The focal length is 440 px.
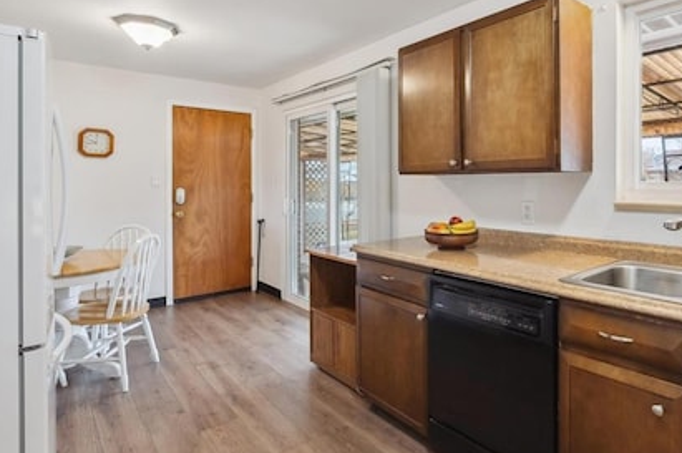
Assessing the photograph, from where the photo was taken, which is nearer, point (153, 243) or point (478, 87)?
point (478, 87)

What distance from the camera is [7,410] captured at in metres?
1.74

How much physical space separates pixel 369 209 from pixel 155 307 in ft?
8.64

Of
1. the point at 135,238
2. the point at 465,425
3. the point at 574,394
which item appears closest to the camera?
the point at 574,394

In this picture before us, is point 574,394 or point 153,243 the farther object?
point 153,243

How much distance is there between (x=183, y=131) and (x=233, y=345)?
7.75 ft

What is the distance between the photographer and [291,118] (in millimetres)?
4657

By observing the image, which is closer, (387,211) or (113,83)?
(387,211)

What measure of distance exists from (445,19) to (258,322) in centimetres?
297

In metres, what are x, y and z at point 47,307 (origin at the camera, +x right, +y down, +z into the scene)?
(-1.00, 0.27, 1.79)

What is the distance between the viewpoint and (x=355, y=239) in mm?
3954

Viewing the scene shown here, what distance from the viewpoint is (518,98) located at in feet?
6.16

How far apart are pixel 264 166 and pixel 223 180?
466mm

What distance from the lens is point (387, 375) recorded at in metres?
2.34

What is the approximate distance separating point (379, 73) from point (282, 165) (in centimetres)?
200

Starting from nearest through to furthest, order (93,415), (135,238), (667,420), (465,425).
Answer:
(667,420) → (465,425) → (93,415) → (135,238)

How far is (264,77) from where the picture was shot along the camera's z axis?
4634 millimetres

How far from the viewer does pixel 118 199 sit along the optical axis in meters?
4.63

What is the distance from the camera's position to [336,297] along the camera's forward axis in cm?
315

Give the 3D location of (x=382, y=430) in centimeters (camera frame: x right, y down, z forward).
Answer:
(23, 102, 235)

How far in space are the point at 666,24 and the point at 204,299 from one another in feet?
15.2

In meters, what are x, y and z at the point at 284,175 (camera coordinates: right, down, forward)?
(-0.56, -0.56, 4.82)

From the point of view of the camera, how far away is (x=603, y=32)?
1852 millimetres
